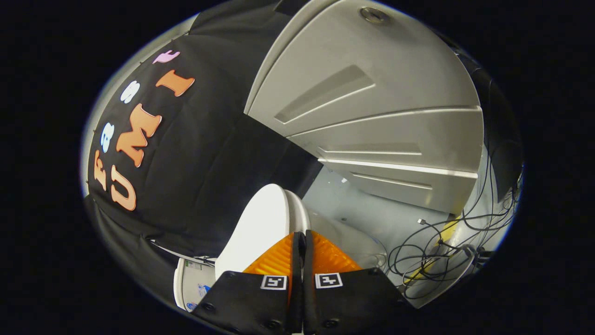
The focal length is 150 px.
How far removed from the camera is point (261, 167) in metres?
1.004

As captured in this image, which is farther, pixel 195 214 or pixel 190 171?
pixel 195 214

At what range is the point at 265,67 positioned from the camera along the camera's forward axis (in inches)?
5.14

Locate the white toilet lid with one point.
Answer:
(260,228)

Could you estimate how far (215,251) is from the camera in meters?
1.101

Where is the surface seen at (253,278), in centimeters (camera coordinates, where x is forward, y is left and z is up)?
(6.3, 2.8, -6.9)

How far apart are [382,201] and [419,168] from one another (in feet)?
1.543

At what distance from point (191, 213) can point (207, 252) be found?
1.867 feet

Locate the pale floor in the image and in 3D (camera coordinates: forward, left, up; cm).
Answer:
(372, 209), at (62.7, -32.0, -18.6)

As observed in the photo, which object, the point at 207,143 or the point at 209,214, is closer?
the point at 207,143

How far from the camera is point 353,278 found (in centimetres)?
6.2

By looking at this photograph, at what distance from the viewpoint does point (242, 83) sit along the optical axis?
738 mm

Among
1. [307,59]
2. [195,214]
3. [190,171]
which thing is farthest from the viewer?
[195,214]

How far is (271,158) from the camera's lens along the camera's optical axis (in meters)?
1.017

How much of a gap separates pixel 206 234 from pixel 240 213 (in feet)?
1.341

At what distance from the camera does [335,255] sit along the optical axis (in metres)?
0.097

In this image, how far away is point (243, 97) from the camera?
2.567 feet

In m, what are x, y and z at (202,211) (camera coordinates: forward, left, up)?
(0.896, 0.707, -0.306)

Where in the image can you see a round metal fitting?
(373, 15)

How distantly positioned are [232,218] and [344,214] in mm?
824
